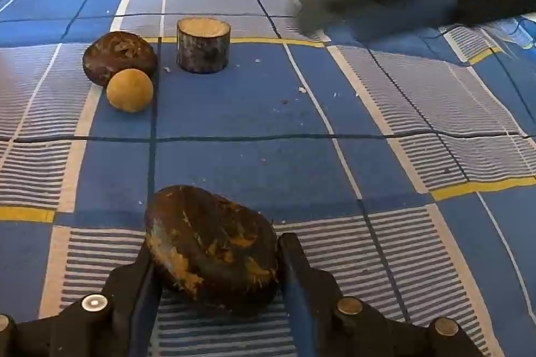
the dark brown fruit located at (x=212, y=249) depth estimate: 93 millimeters
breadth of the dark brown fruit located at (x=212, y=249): 44 millimeters
